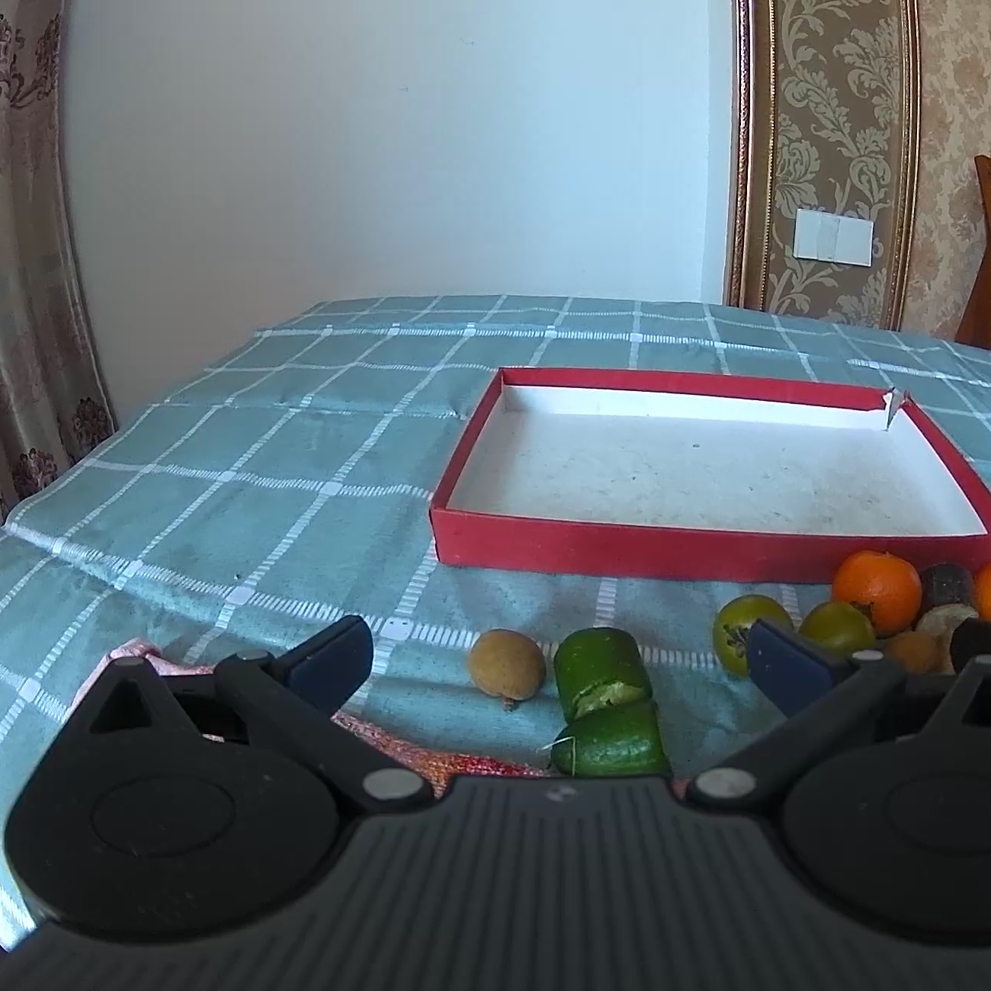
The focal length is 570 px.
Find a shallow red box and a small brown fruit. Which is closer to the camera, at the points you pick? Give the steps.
Shallow red box: pixel (721, 547), depth ≈ 24.9 cm
Small brown fruit: pixel (508, 662), depth ≈ 19.9 cm
Comparison: 19.9 < 24.9
Closer to the camera: small brown fruit
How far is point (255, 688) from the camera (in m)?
0.080
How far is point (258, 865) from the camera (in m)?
0.042
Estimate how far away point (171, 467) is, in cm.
35.6
